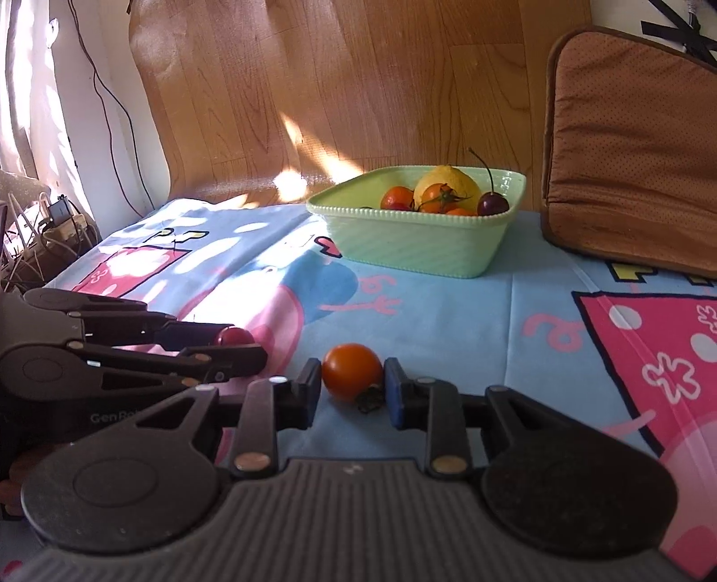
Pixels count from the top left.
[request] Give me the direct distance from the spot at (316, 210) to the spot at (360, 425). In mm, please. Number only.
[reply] 171
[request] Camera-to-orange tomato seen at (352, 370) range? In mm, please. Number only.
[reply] 134
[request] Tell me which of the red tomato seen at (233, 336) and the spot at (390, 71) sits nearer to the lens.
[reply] red tomato seen at (233, 336)
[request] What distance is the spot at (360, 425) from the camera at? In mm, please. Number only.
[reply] 141
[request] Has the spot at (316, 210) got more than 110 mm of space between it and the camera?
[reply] Yes
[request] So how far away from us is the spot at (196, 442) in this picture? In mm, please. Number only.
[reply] 62
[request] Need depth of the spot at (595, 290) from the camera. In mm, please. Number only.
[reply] 191
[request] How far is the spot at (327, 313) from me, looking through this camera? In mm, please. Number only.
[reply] 223
